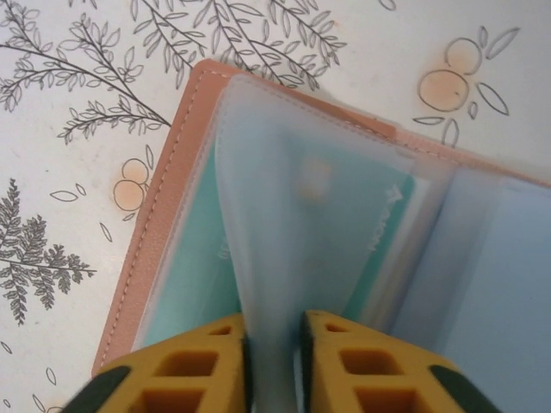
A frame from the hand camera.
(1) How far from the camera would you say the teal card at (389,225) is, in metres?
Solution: 0.093 metres.
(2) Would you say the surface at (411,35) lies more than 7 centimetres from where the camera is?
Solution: Yes.
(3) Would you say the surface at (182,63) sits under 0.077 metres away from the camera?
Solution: No.
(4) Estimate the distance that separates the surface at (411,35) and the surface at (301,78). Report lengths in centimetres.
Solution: 3.1 centimetres.
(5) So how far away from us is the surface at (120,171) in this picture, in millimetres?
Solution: 104 millimetres.
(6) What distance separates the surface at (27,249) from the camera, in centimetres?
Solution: 11.0 centimetres.
